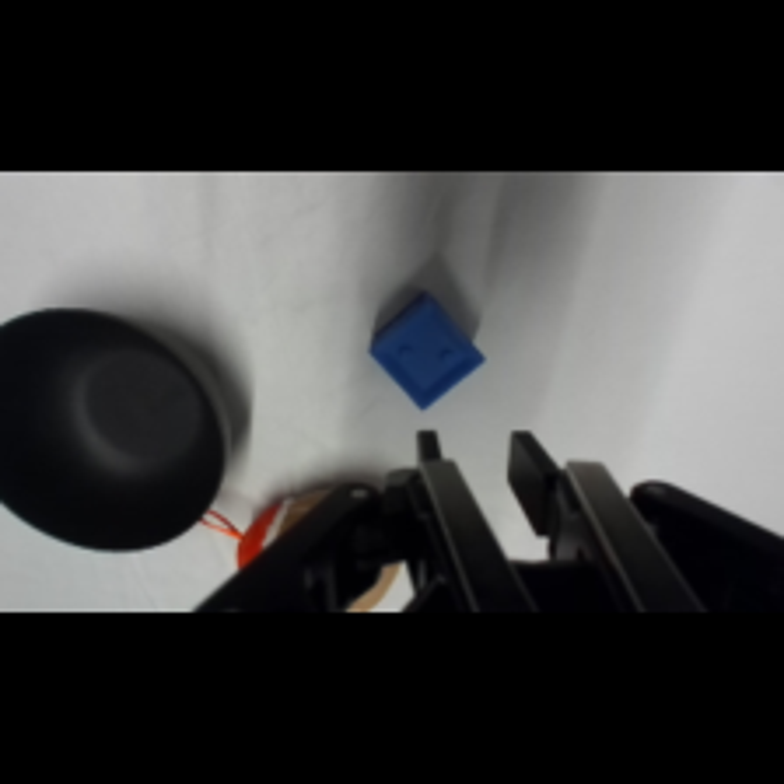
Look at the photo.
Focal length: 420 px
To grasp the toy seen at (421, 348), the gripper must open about 5.0 cm.
